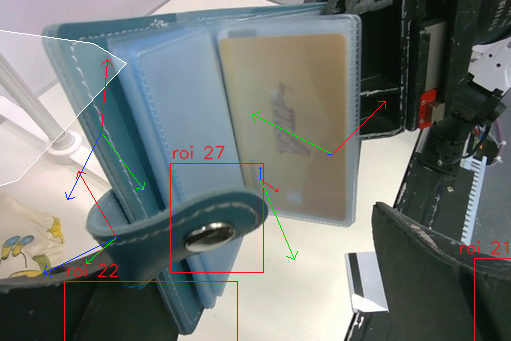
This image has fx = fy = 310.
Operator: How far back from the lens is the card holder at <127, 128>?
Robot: Its depth is about 8.2 cm.
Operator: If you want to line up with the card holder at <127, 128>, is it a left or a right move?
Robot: Left.
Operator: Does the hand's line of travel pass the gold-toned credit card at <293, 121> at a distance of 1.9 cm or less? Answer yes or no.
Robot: No.
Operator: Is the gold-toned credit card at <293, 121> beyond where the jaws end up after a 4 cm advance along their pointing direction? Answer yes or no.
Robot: No.
